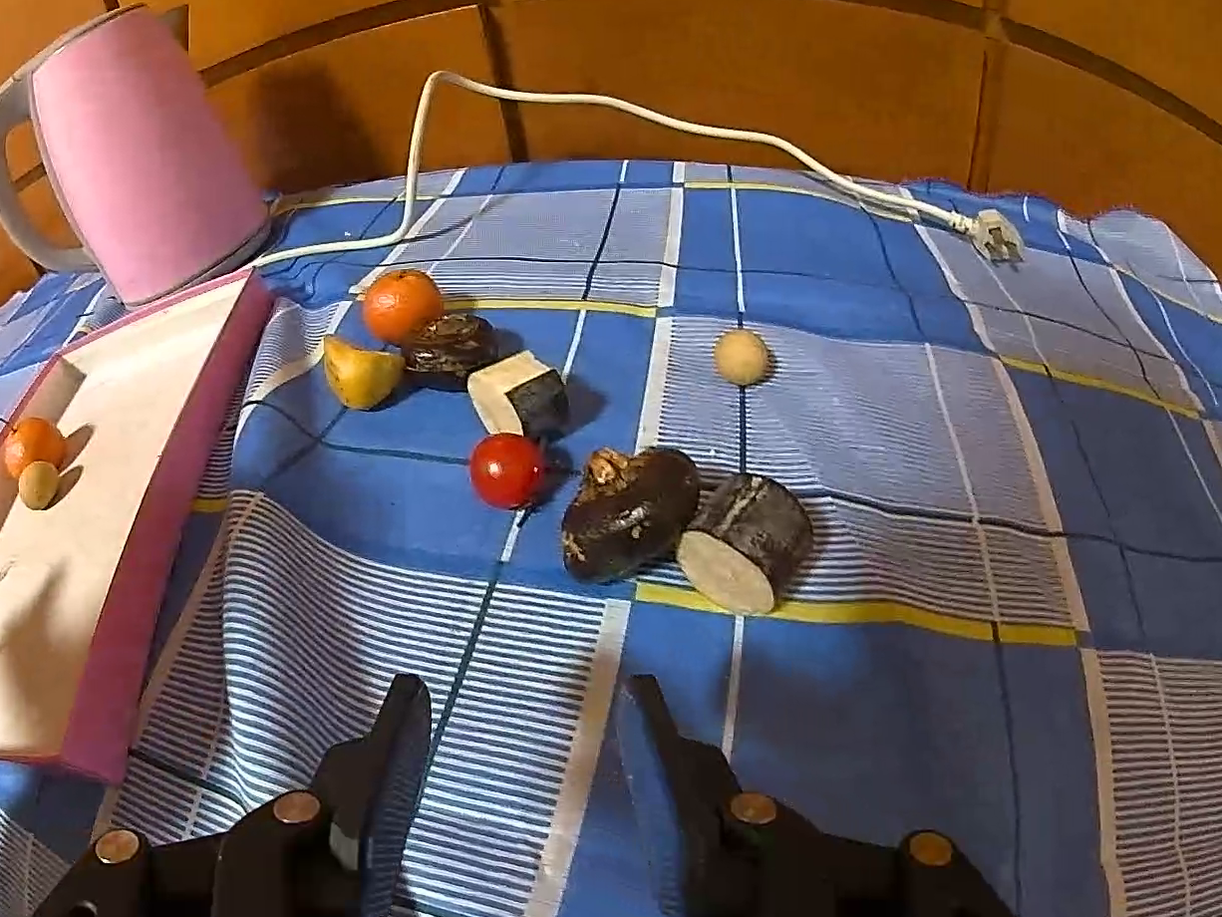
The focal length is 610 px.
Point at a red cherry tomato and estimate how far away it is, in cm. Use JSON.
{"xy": [507, 470], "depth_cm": 20.6}
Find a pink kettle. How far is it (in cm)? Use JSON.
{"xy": [139, 161], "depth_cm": 30.5}
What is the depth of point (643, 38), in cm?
34.0
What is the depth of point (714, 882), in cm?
6.8
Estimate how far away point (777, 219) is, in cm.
32.2
